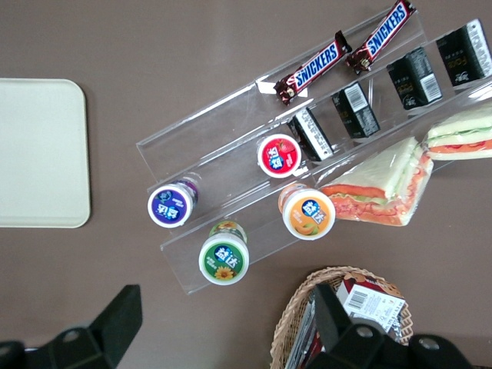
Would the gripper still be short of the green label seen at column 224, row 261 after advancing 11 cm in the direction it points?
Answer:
yep
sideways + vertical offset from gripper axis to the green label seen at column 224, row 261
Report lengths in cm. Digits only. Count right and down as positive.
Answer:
-2, 5
